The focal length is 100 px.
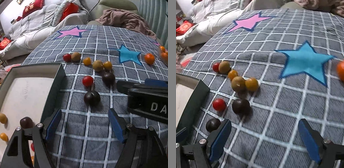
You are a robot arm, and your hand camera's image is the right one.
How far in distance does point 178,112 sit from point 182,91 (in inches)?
2.66

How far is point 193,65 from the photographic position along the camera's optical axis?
11.89 inches

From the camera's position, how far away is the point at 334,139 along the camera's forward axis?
0.094m

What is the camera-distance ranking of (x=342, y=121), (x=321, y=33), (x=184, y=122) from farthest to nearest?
(x=321, y=33), (x=184, y=122), (x=342, y=121)

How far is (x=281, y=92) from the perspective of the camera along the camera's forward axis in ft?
0.517

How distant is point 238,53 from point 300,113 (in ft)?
0.663

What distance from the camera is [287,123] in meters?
0.128

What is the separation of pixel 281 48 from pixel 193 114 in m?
0.240

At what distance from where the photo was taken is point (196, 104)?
177 millimetres

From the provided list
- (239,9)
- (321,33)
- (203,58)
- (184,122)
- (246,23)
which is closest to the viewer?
(184,122)

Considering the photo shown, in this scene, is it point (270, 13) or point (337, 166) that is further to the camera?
point (270, 13)

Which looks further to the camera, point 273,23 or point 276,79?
point 273,23

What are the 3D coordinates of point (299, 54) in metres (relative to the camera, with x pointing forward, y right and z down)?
(0.185, 0.077, -0.059)

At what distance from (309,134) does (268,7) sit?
3.020 ft

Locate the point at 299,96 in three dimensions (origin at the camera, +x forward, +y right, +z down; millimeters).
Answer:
(146, 59, 19)

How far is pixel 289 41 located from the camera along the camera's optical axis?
9.06 inches

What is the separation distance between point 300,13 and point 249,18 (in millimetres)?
236

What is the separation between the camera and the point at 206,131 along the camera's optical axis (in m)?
0.151

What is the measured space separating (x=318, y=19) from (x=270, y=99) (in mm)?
371

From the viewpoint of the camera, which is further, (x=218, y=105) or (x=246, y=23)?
(x=246, y=23)

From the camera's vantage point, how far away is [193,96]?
168 millimetres

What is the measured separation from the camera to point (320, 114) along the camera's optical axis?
0.400 ft

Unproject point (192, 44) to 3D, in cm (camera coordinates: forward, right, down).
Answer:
(175.8, -148.3, -90.1)
